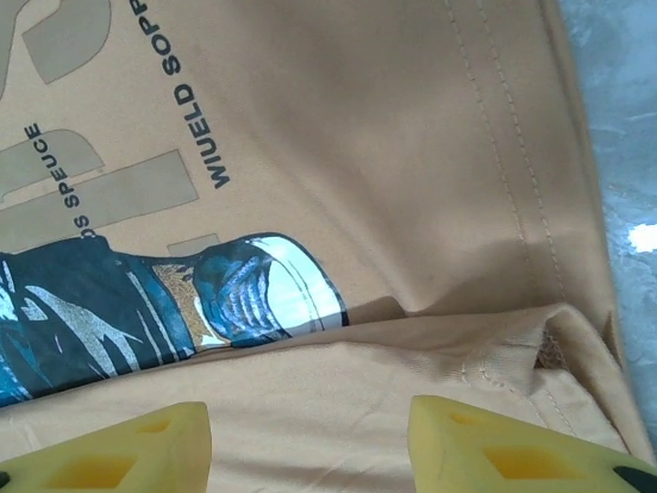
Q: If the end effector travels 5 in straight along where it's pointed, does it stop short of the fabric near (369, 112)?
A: no
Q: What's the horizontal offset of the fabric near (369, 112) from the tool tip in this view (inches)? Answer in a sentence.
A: To line the gripper up with the fabric near (369, 112), it needs to move 0.6 in right.
